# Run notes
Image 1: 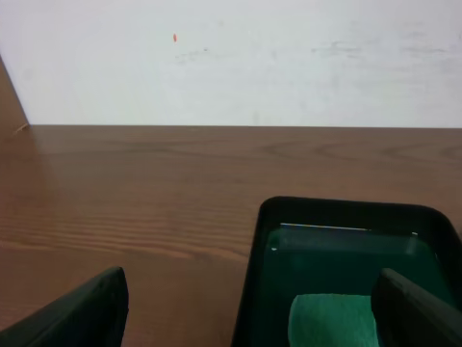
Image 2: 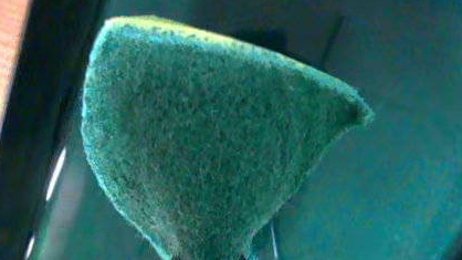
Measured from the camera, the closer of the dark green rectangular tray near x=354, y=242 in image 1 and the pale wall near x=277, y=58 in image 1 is the dark green rectangular tray.
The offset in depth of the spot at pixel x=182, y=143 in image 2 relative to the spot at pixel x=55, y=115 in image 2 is -56 millimeters.
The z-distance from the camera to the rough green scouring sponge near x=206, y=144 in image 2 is 84 millimeters.
